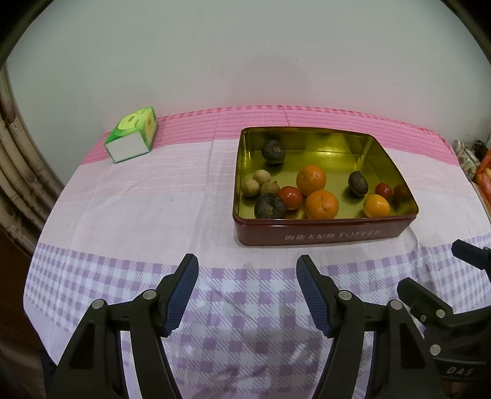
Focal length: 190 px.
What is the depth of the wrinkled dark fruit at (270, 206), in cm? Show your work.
Actual size ≈ 3.5 cm
Opposite edges: (254, 206), (285, 206)
Apparent size = 285 - 254 = 31 px
Depth = focal length * actual size / apparent size = 190 * 3.5 / 31 = 21.5 cm
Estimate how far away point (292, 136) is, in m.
0.29
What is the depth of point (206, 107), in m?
0.44
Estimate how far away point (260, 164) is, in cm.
29.8
